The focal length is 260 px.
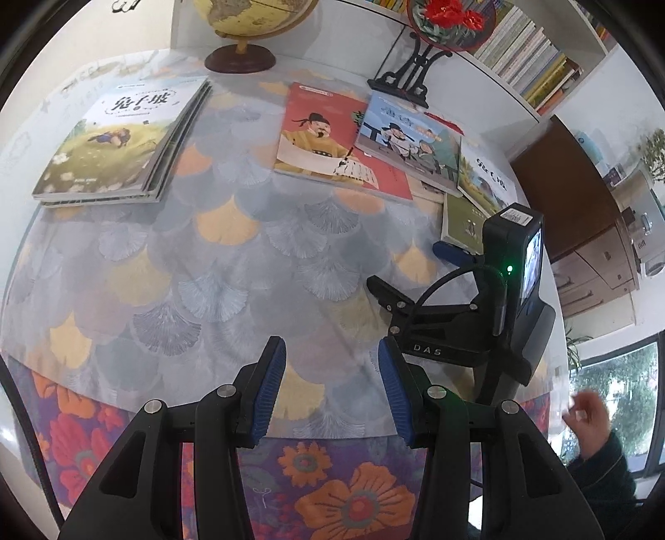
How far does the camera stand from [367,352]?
0.20 metres

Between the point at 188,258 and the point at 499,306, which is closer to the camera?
the point at 499,306

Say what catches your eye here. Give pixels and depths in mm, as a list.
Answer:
- table [174, 266]: 176 mm
- landscape-cover book [484, 180]: 360 mm
- black stand [407, 88]: 443 mm
- olive book [459, 219]: 293 mm

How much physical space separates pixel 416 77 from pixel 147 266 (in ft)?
1.98

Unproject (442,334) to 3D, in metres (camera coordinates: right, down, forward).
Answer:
(0.081, 0.041, 0.168)

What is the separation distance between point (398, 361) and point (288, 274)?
0.436 ft

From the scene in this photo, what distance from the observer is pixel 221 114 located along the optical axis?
251 mm

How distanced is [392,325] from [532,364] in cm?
11.2

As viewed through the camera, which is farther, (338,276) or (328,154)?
(328,154)

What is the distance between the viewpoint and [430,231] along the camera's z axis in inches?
11.28

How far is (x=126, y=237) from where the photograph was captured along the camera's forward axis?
0.17 metres

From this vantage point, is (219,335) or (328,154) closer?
(219,335)

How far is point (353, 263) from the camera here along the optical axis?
0.23 meters

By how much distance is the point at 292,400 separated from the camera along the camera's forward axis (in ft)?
0.56

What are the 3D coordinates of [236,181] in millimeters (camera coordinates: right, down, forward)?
(-90, -93, 223)

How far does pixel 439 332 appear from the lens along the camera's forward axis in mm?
170

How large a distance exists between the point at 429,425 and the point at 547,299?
19.60 inches

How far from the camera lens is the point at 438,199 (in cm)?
31.1
